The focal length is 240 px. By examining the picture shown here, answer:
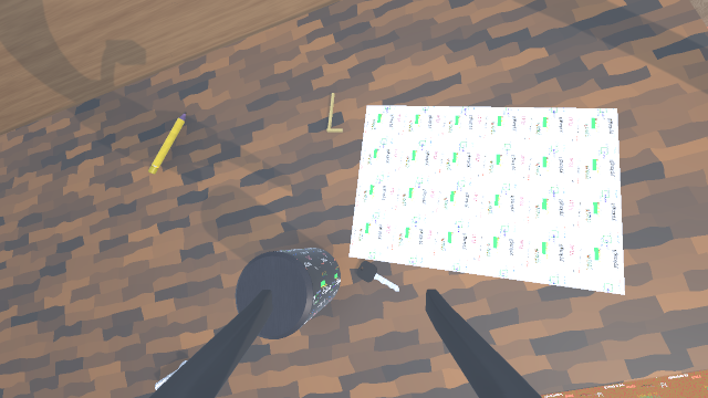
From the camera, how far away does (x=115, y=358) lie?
350mm

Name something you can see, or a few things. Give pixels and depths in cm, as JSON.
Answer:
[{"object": "can", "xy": [290, 286], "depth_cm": 20.9}, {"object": "hex key", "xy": [331, 114], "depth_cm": 34.7}, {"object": "pen", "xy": [167, 144], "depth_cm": 38.5}]

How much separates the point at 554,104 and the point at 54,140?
2.640 feet

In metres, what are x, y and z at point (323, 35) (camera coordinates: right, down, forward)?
(-0.047, -0.252, 0.376)

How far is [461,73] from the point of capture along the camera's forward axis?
0.326m

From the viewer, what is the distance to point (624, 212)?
0.267 meters

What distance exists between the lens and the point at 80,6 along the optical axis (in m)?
0.385

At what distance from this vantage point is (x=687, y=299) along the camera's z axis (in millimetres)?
245

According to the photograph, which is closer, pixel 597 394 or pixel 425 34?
pixel 425 34

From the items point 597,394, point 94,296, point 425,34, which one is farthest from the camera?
point 597,394

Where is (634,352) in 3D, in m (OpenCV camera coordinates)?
(0.283, 0.155, 0.246)

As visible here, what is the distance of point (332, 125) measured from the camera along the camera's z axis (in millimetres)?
348

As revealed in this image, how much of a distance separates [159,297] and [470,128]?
0.491 m

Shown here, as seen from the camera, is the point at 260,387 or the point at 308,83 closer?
the point at 260,387

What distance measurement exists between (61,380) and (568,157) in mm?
757

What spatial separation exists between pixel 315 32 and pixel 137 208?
1.293ft

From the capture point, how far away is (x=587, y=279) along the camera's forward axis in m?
0.263

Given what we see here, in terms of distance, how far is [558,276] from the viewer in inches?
10.56
